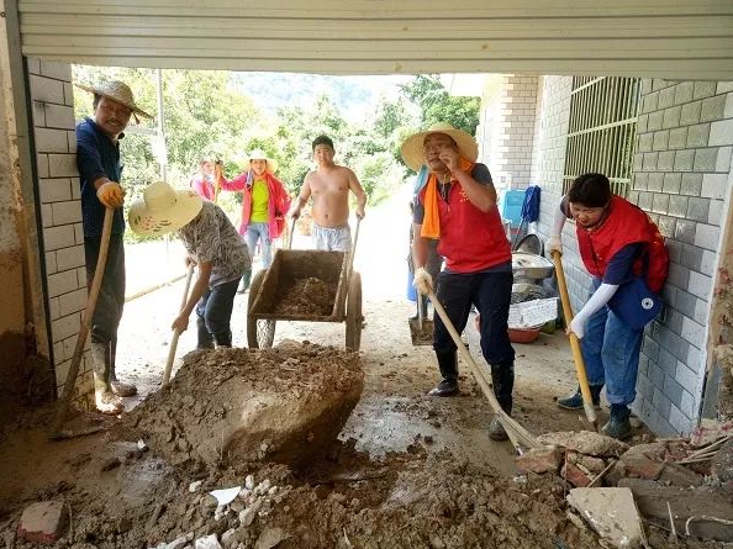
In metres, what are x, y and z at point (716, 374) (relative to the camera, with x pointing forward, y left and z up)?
(2.73, -1.85, -0.53)

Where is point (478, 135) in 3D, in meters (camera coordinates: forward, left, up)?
(15.79, -3.41, 4.26)

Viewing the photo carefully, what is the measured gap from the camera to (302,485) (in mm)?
2369

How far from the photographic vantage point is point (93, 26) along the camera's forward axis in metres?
2.62

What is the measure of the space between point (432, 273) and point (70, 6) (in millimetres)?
4022

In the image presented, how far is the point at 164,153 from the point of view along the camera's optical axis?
7568mm

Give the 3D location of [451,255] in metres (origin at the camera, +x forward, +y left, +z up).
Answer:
(3.53, -0.58, 0.13)

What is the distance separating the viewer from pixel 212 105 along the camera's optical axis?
21446mm

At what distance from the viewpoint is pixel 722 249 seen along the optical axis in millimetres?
2699

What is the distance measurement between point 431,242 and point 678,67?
11.2 feet

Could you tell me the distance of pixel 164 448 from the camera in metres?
2.60

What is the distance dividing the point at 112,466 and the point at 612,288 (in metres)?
2.86

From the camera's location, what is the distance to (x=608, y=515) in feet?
6.67

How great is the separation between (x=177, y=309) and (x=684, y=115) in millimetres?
5651

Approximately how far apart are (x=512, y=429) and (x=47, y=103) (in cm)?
319

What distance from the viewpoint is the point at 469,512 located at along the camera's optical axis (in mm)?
2133

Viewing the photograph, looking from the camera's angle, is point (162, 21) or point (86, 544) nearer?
point (86, 544)

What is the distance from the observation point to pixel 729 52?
2.41 metres

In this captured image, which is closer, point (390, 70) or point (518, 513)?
point (518, 513)

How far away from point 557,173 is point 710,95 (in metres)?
4.27

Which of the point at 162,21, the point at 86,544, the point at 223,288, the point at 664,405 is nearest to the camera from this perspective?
the point at 86,544

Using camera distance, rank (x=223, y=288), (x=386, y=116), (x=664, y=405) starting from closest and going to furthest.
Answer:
(x=664, y=405) → (x=223, y=288) → (x=386, y=116)

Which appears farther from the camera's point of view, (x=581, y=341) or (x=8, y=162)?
(x=581, y=341)
